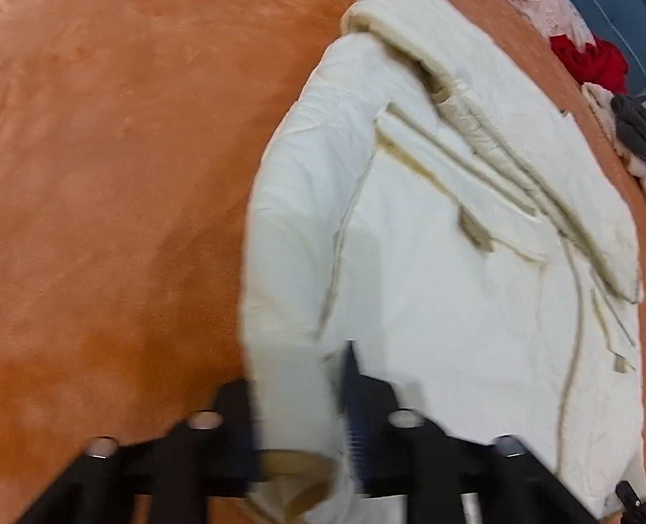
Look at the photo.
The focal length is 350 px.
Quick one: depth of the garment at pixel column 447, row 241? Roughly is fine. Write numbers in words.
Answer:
one hundred sixty-eight millimetres
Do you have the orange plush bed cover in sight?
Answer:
yes
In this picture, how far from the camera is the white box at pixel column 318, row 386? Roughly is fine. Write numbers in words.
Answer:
white box not visible
